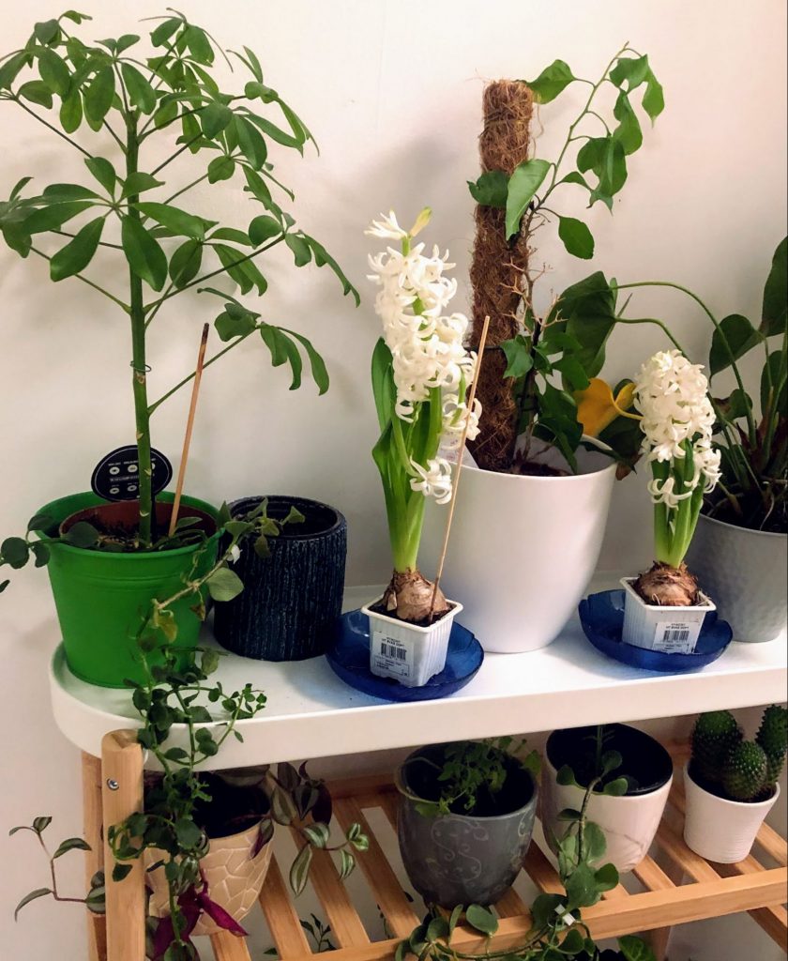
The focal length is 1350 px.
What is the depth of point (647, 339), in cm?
138.6
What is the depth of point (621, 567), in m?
1.47
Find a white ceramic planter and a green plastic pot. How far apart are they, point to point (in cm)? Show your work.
White ceramic planter: at (521, 549), depth: about 117.7 cm
Green plastic pot: at (117, 596), depth: about 107.1 cm
Gap in the image plane: about 33.1 cm
Depth gap = 117.7 - 107.1 = 10.6 cm
Total distance = sqrt(gap in the image plane^2 + depth gap^2) = sqrt(33.1^2 + 10.6^2) = 34.8 cm
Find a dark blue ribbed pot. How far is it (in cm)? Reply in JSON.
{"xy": [286, 586], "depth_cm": 114.4}
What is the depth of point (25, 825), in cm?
130.6
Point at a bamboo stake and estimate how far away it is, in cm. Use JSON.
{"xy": [461, 462], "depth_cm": 113.4}
